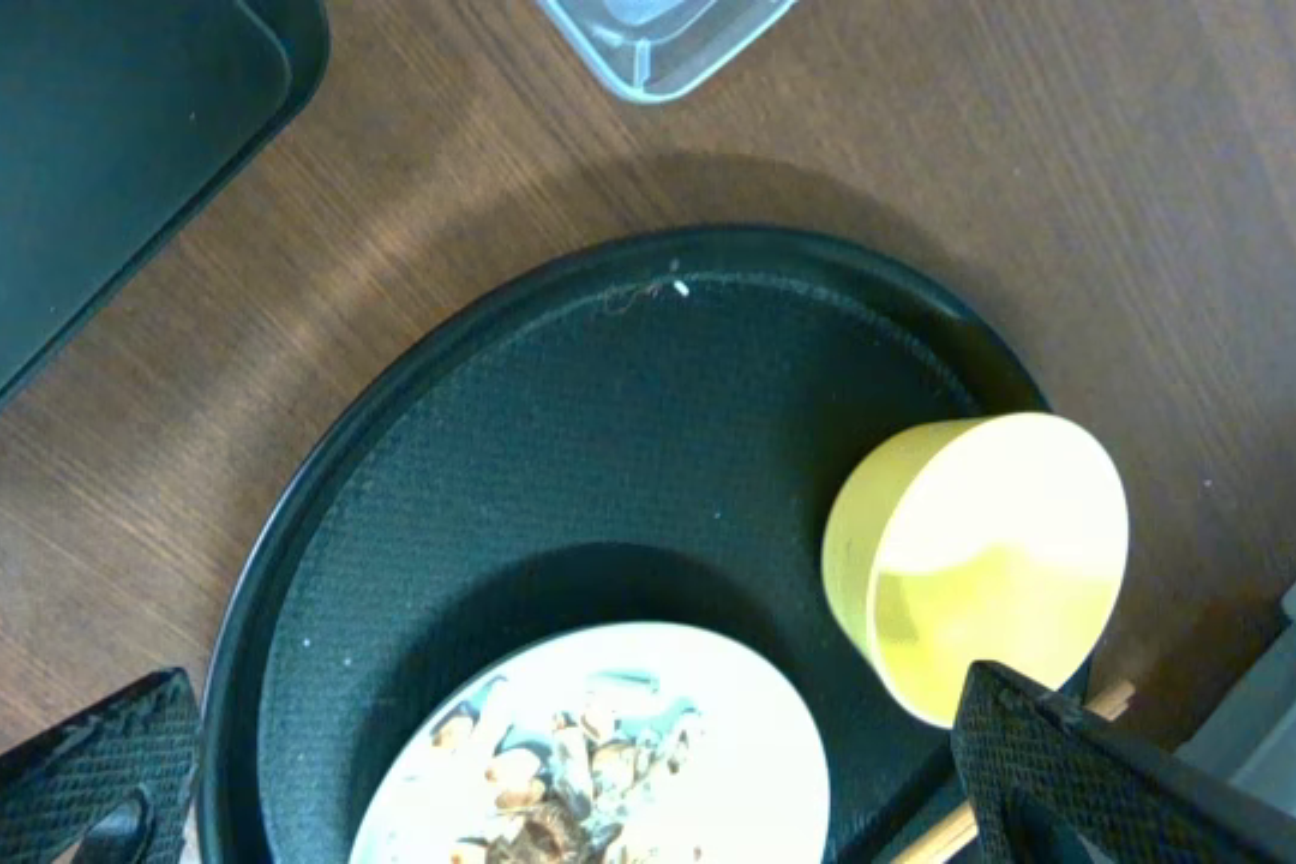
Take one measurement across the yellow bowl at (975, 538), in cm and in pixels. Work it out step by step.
True span ≈ 11.7 cm
Opposite edges: (833, 612), (1124, 507)
Span in the image = √((1124 - 833)² + (612 - 507)²) = 309 px
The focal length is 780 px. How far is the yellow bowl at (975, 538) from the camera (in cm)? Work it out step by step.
Depth = focal length × true span / span in the image = 780 × 11.7 / 309 = 29.5 cm
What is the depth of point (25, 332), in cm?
21.5
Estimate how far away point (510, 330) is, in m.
0.257
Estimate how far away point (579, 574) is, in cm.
28.3
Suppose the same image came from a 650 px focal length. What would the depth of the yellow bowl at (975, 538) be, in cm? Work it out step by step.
Depth = focal length × true span / span in the image = 650 × 11.7 / 309 = 24.6 cm
